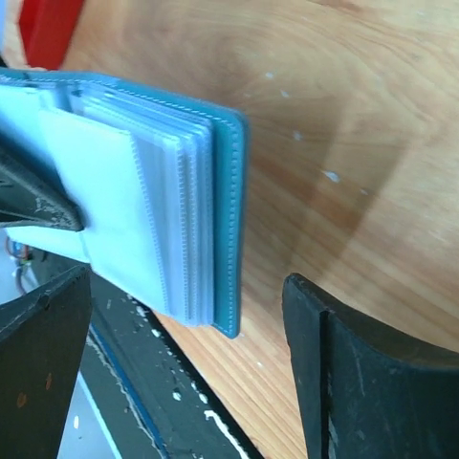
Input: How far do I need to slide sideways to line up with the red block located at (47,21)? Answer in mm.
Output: From here, 134 mm left.
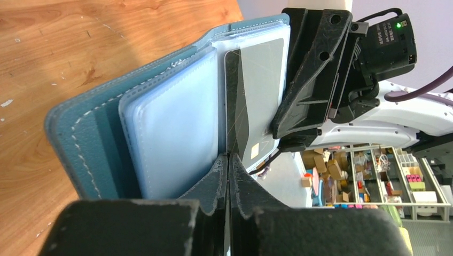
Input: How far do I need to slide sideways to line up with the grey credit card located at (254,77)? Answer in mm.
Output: From here, 15 mm right.
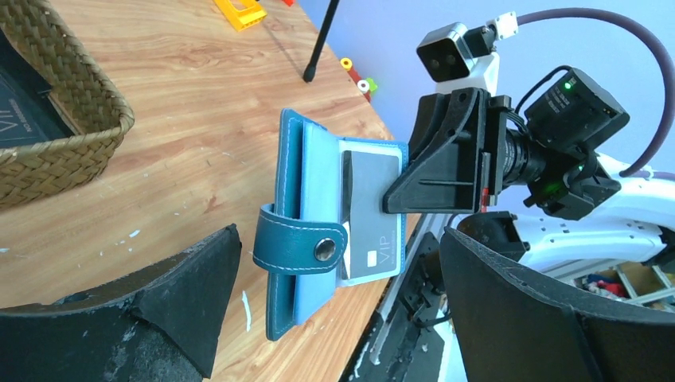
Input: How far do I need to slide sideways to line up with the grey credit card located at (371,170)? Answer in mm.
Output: From here, 20 mm right.
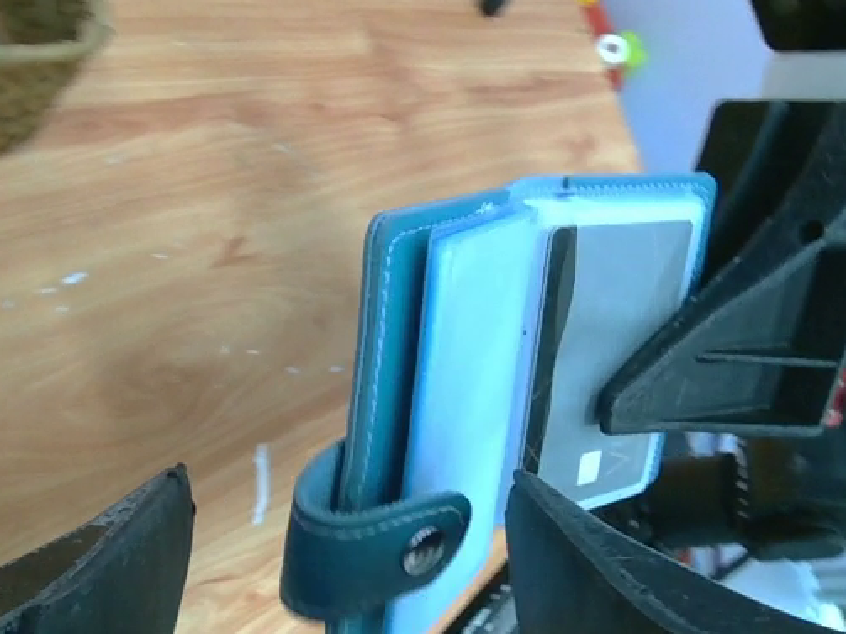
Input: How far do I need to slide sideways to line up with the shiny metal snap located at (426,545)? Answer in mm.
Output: From here, 14 mm right.
